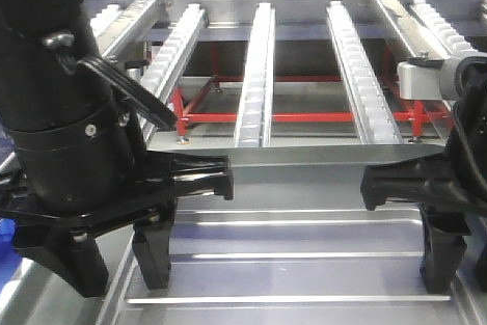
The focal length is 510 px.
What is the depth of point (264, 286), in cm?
35.2
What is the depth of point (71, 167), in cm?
25.6
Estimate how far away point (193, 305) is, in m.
0.338
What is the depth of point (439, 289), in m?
0.340
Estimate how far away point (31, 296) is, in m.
0.342
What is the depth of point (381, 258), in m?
0.375
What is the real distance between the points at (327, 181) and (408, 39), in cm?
39.5
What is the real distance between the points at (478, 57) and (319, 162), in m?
0.214
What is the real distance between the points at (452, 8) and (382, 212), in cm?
86.5
